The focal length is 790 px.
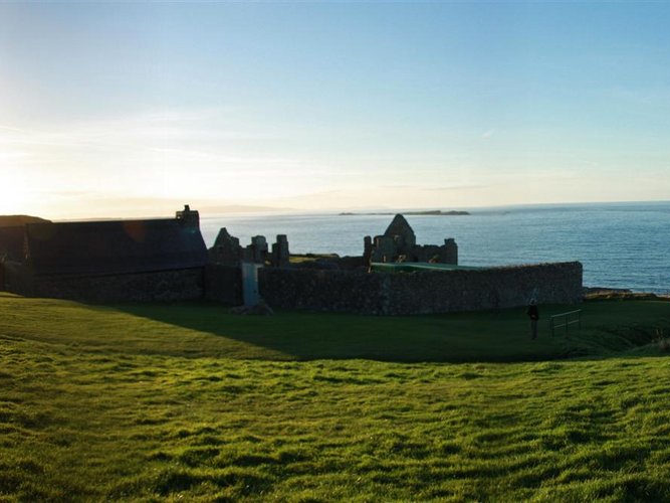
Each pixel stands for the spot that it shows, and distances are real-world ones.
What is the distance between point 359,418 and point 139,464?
12.8ft

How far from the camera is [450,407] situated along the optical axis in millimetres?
14204

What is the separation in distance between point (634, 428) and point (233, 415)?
6871 millimetres

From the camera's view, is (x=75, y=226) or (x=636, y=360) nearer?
(x=636, y=360)

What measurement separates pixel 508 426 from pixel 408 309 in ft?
71.5

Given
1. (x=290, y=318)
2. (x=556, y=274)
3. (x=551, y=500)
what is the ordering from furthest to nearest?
1. (x=556, y=274)
2. (x=290, y=318)
3. (x=551, y=500)

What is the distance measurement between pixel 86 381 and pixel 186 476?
21.7 ft

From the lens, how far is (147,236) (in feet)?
144

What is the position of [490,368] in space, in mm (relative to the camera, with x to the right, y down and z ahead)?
(3947, 2978, 19641)

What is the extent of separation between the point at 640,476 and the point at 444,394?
6.39 m

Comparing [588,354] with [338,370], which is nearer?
[338,370]

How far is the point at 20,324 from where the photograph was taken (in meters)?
24.3

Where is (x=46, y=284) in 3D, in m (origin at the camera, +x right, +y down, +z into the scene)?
(-12.69, 1.47, 38.41)

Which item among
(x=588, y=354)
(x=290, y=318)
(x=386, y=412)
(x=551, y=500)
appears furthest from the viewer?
(x=290, y=318)

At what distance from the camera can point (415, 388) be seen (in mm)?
16572

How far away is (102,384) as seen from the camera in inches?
654

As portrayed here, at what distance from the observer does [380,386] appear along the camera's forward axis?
17.0 metres

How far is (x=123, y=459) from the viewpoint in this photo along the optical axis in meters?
11.7

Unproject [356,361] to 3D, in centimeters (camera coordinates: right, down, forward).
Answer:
(60, 288, 2081)

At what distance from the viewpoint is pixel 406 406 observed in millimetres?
14615

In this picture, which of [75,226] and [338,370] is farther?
[75,226]

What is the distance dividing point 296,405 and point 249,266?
24.3m

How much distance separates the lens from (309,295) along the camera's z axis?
3708 cm
